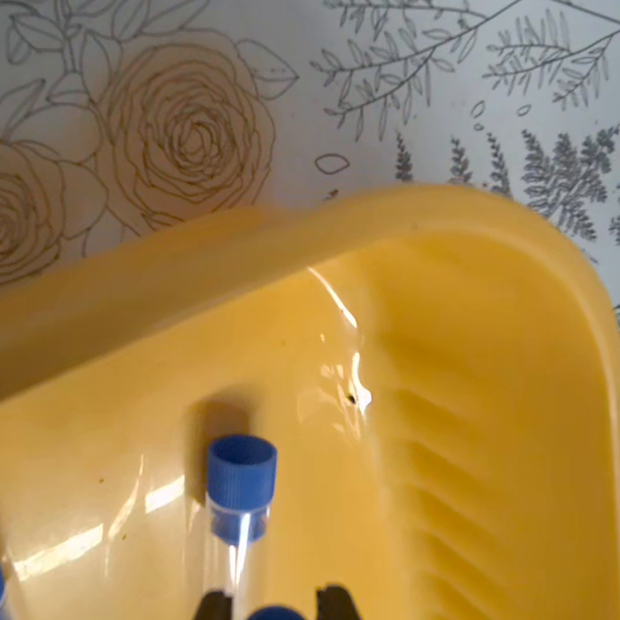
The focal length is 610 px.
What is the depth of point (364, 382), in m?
0.16
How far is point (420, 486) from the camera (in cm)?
16.5
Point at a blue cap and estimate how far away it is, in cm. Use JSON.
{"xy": [242, 456], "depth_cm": 13.7}
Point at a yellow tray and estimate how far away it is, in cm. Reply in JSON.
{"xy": [393, 328], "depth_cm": 14.7}
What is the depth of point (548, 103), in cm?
17.3
